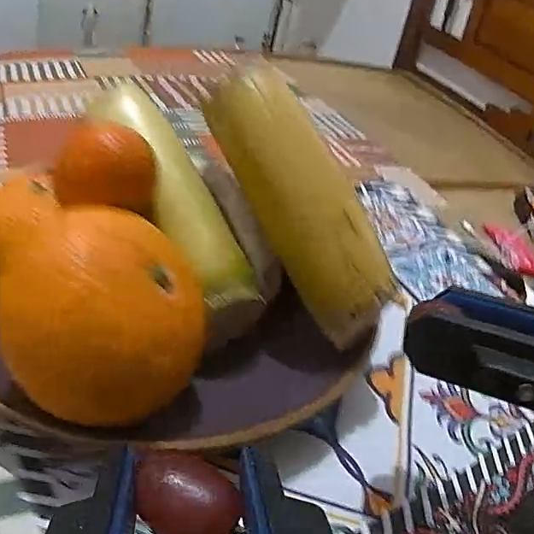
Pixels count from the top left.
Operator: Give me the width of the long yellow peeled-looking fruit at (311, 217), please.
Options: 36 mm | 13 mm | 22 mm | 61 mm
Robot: 36 mm
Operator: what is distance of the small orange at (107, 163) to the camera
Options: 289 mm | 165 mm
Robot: 165 mm
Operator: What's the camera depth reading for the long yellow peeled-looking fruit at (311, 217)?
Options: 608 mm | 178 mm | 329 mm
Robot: 178 mm
